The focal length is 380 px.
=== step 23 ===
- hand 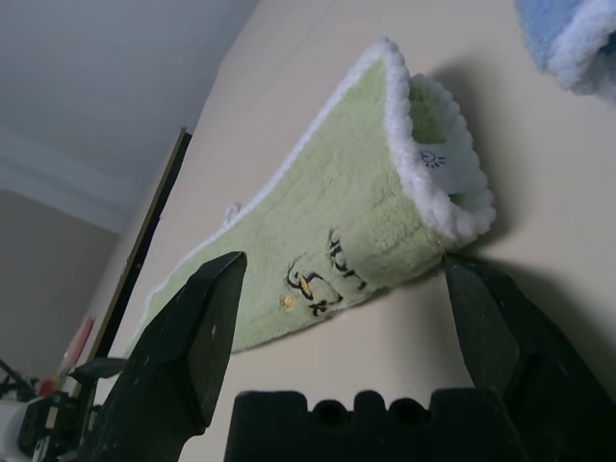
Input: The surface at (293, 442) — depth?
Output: 6.1cm.
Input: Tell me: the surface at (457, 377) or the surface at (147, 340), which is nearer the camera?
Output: The surface at (147, 340).
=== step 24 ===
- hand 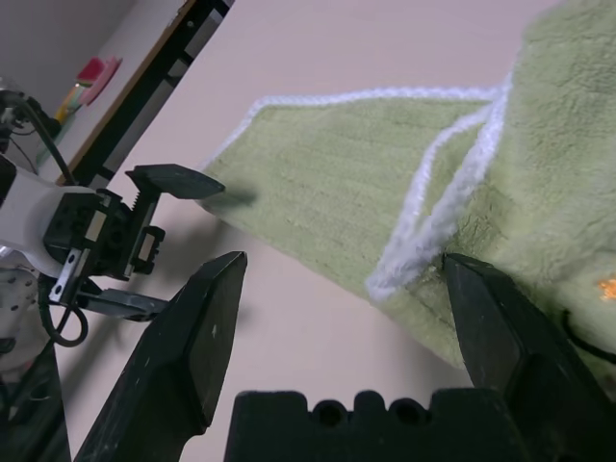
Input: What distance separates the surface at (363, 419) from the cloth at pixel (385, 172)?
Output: 16.3cm.
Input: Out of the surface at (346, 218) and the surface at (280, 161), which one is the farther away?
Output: The surface at (280, 161).
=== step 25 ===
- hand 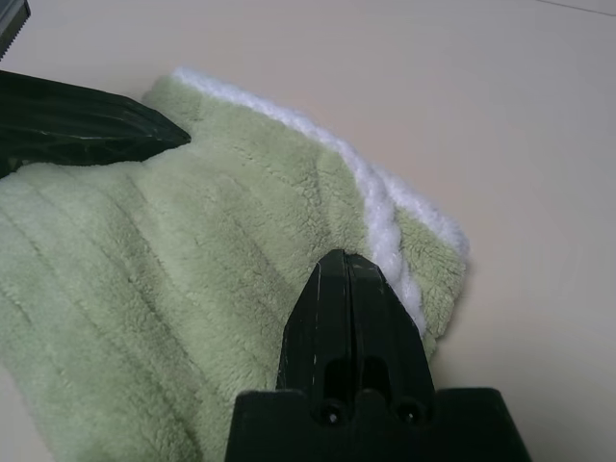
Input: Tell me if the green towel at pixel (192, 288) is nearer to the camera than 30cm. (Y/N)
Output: Y.
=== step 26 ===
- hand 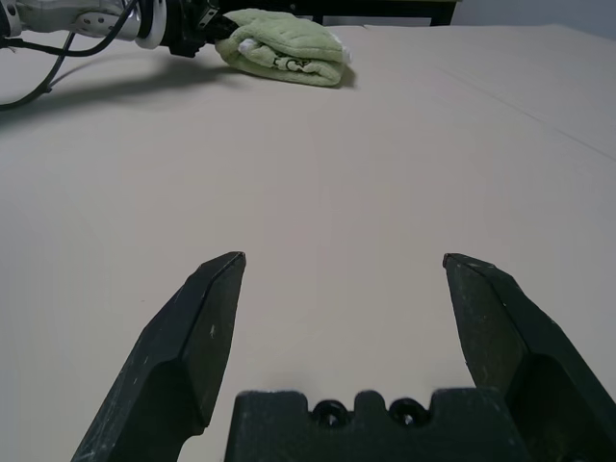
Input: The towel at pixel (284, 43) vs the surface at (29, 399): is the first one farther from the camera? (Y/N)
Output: Y.
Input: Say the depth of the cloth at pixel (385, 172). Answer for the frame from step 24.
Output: 20.7cm.
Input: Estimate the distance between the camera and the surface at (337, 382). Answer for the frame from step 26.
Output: 17.5cm.
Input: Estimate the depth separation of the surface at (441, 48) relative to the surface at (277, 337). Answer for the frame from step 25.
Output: 9.2cm.
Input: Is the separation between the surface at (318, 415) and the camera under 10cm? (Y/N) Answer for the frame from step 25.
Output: Y.
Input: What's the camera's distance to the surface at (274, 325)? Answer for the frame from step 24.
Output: 21.5cm.
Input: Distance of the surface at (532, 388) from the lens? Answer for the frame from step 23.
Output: 7.8cm.
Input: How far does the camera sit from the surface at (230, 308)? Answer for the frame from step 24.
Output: 11.1cm.
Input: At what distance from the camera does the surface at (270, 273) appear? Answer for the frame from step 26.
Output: 22.2cm.
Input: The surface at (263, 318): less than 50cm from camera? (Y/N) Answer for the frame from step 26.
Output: Y.
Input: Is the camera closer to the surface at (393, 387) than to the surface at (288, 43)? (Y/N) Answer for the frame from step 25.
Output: Y.
